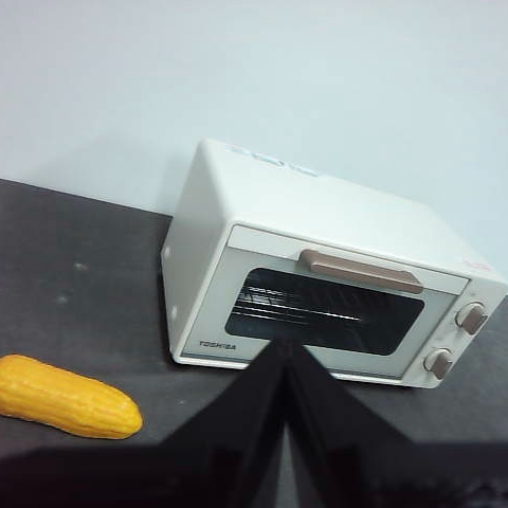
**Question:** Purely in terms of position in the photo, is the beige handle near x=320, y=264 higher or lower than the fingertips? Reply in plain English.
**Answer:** In the photo, the beige handle near x=320, y=264 appears higher than the fingertips.

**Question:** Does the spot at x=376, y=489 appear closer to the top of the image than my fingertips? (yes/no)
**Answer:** No.

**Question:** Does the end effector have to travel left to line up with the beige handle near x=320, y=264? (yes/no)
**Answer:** No.

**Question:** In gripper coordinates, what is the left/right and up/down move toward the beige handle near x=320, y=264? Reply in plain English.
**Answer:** The gripper should go 3.2 cm right and 9.2 cm down.

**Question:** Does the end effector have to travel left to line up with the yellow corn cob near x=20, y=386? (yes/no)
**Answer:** Yes.

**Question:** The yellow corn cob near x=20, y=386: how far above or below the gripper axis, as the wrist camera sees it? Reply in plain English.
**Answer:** Shift 16.5 cm down to line up.

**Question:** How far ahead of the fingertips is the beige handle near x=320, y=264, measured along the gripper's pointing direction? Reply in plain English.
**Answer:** Around 30.7 cm forward.

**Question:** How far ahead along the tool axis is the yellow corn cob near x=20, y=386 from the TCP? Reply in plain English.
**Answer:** 22.2 cm or so.

